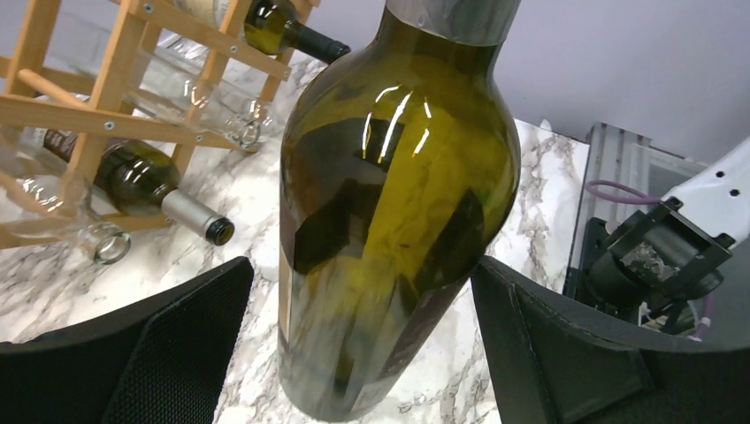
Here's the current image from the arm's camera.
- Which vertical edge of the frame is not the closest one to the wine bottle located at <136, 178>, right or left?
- right
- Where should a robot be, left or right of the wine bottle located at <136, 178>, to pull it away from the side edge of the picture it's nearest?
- right
